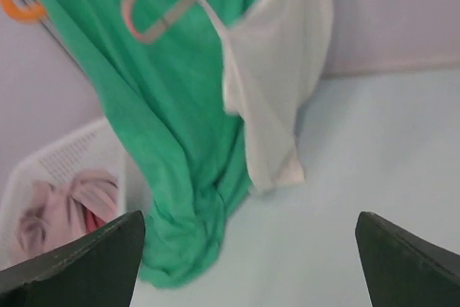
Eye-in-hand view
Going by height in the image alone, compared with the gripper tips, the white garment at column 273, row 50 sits higher.
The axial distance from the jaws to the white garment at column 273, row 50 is 32.1 cm.
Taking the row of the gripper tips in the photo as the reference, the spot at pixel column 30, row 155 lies above it.
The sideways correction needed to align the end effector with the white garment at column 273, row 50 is 2.8 cm right.
